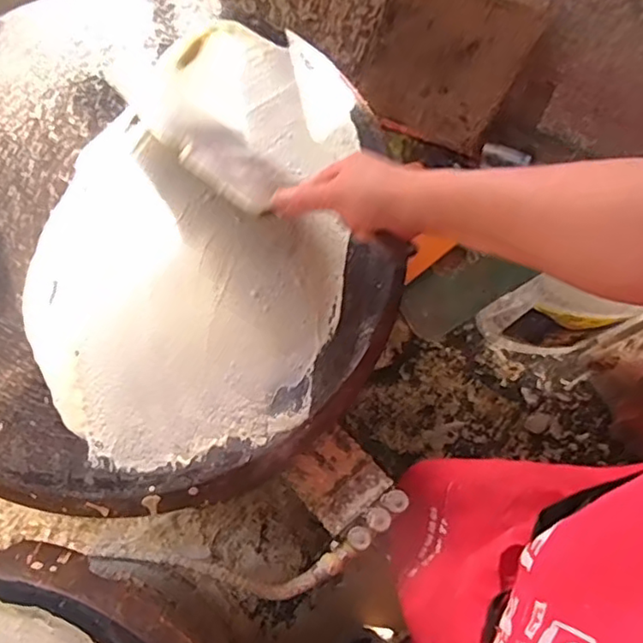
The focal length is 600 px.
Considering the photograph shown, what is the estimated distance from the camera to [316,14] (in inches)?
38.12

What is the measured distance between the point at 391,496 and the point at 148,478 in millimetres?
276

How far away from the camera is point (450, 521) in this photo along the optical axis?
0.689 meters

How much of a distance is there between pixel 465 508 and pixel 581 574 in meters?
0.368

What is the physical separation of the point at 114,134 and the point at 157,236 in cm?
13.7

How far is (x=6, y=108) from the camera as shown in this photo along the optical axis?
2.329ft

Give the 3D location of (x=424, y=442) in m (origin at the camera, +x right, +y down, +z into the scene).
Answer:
(0.234, 0.288, 1.408)

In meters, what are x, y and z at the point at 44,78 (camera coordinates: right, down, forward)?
(-0.334, -0.286, 0.729)

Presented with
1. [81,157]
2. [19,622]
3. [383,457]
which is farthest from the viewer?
[383,457]

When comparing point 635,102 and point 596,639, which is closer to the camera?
point 596,639

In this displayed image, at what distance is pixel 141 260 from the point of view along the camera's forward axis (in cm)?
65.1

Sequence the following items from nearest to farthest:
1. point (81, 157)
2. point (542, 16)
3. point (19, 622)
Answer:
point (19, 622) → point (81, 157) → point (542, 16)

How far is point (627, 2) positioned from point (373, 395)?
848 millimetres

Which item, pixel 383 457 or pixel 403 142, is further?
pixel 383 457

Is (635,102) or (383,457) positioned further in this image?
(383,457)

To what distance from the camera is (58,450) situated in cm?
58.3

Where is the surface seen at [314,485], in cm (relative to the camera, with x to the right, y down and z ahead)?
(-0.9, 19.4, 68.3)

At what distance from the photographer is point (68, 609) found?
534mm

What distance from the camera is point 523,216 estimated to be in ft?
1.505

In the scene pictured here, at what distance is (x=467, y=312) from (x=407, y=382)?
1.685 feet

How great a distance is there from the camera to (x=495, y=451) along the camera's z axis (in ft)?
4.667

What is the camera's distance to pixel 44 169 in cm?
68.3

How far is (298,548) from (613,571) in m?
1.101
